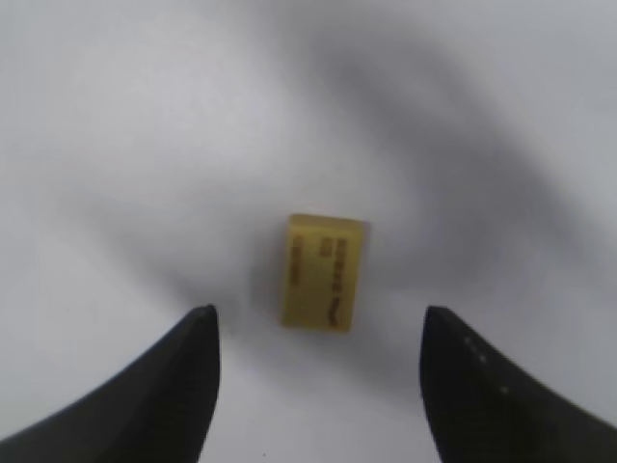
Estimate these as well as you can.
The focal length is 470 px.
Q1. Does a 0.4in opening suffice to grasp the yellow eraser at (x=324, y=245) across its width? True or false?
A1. false

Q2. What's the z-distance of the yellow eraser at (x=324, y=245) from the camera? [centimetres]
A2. I'd estimate 13.7cm.

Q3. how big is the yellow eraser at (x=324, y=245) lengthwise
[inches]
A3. About 1.3in.

